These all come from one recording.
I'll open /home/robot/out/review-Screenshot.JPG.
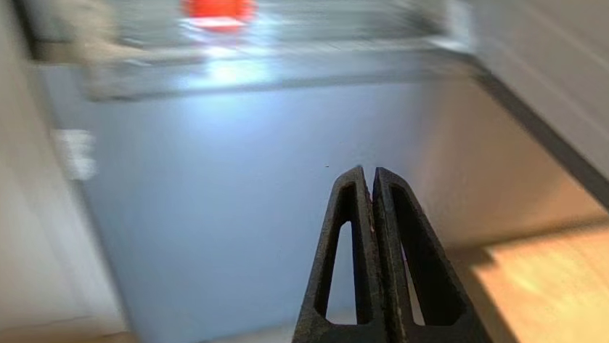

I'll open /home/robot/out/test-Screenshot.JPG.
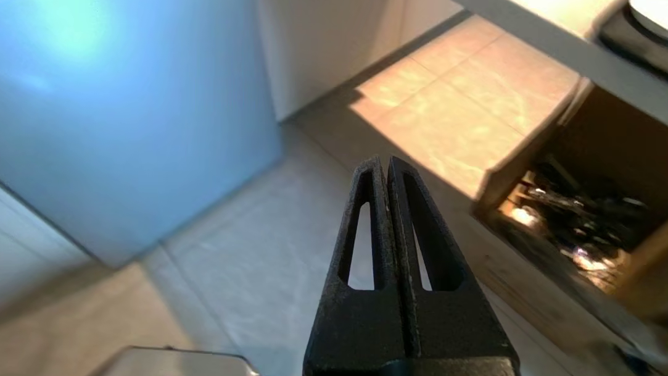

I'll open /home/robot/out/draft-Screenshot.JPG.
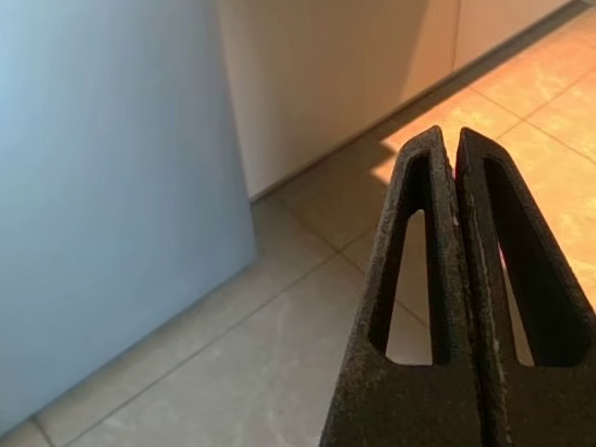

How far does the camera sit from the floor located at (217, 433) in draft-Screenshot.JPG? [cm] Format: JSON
{"estimate_cm": 122.0}
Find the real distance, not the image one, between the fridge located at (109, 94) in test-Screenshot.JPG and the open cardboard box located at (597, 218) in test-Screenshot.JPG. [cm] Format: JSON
{"estimate_cm": 133.2}
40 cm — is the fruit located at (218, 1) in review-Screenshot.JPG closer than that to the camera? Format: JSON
{"estimate": false}
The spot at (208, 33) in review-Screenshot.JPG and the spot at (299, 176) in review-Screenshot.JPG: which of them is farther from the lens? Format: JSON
{"estimate": "spot at (299, 176) in review-Screenshot.JPG"}
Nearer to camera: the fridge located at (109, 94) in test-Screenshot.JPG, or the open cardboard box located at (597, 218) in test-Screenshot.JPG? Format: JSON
{"estimate": "fridge"}
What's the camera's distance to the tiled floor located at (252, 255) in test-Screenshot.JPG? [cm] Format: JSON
{"estimate_cm": 122.2}
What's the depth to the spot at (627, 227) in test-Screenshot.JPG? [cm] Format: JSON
{"estimate_cm": 117.4}
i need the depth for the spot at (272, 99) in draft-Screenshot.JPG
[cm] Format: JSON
{"estimate_cm": 129.8}
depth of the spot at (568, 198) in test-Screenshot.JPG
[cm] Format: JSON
{"estimate_cm": 113.8}
